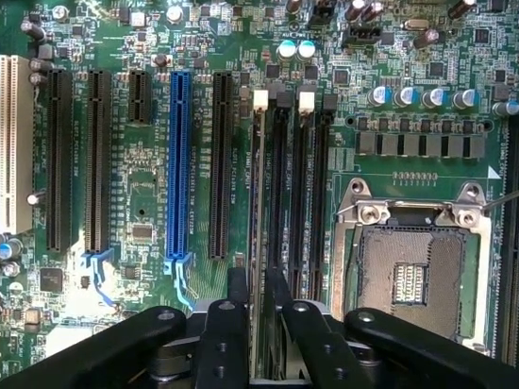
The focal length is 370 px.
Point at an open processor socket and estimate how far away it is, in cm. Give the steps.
Pixel: (411, 266)
Endpoints: (332, 259), (490, 266)
Apparent span = √((490 - 332)² + (266 - 259)²) = 158 px
True span ≈ 7.8 cm
Depth = focal length × true span / apparent span = 370 × 7.8 / 158 = 18.3 cm
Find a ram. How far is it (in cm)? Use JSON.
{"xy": [257, 219], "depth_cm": 18.4}
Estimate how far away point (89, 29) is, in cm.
18.7
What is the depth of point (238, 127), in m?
0.185
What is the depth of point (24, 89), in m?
0.178
